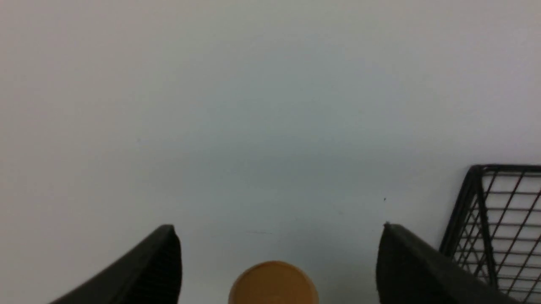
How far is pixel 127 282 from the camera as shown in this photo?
0.267 ft

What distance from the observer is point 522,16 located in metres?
0.16

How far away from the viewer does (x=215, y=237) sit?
0.26 m

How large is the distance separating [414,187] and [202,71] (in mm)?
135

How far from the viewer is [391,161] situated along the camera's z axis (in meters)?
0.21

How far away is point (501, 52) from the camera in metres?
0.17

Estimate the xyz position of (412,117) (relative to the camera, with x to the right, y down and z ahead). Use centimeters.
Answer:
(7.1, -2.0, 19.5)

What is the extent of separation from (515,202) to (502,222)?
17mm

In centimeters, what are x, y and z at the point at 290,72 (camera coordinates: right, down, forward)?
(0.9, -4.1, 18.4)

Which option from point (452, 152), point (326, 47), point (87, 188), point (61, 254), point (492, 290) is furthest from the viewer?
point (61, 254)

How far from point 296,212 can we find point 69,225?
0.16 meters

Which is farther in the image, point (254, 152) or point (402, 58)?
point (254, 152)

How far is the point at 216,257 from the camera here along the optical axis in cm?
27.3

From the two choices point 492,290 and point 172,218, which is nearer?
point 492,290

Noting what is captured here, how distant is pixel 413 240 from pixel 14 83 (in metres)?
0.21

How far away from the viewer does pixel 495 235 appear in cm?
23.9

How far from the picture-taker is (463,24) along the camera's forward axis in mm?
167
